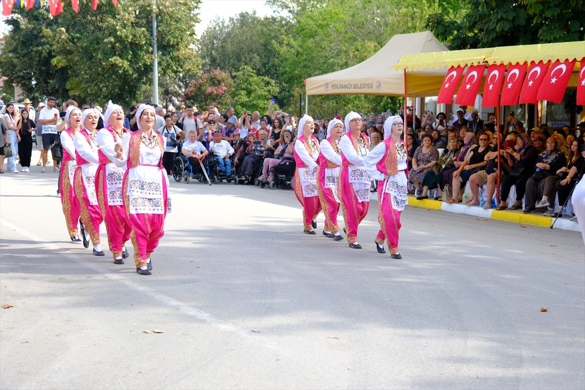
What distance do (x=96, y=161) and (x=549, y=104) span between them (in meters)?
14.4

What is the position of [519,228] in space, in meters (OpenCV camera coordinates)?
(3.85, 0.57, 12.77)

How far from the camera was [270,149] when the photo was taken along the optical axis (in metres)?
19.4

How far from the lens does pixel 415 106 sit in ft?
82.3

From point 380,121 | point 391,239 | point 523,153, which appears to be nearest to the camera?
point 391,239

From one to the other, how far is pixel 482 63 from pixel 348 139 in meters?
5.15

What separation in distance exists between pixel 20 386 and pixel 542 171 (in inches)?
421

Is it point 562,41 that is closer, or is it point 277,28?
point 562,41

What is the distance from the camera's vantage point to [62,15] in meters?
37.9

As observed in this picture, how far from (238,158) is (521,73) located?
8.78m

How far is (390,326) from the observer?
643cm

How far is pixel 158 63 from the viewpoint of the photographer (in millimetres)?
35969

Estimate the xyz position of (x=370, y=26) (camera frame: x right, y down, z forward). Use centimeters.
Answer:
(452, -973, 4350)

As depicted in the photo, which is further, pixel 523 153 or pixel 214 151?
pixel 214 151

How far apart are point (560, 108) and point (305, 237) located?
37.4 ft

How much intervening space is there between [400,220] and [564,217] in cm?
279

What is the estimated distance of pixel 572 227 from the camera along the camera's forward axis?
41.0 ft

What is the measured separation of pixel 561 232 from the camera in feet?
40.4

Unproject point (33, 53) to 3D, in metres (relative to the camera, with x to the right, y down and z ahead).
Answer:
(-15.00, -8.21, 43.66)

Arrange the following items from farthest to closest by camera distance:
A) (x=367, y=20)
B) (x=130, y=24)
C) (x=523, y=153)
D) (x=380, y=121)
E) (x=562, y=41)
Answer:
1. (x=367, y=20)
2. (x=130, y=24)
3. (x=380, y=121)
4. (x=562, y=41)
5. (x=523, y=153)

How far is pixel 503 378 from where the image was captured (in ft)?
17.1

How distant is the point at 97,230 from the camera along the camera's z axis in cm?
971

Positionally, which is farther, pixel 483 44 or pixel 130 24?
pixel 130 24
